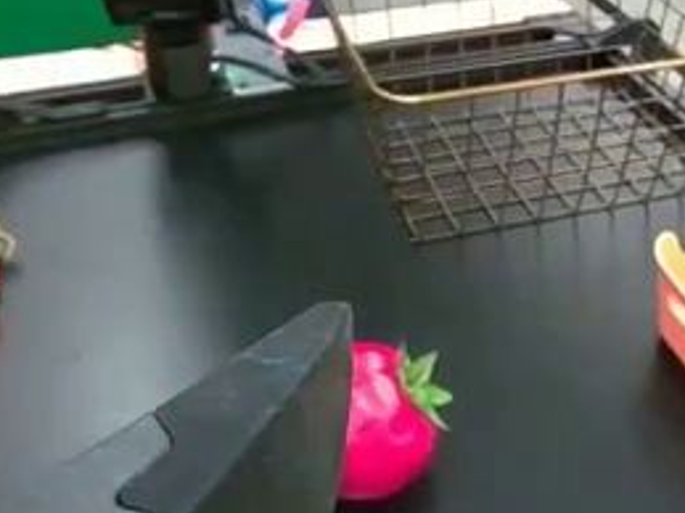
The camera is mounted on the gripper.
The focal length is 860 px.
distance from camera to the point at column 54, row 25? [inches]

58

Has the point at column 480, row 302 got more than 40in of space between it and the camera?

No

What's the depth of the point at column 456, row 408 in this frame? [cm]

45

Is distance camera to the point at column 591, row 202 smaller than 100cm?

Yes

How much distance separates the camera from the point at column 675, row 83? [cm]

69

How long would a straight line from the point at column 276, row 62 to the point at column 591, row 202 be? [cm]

31

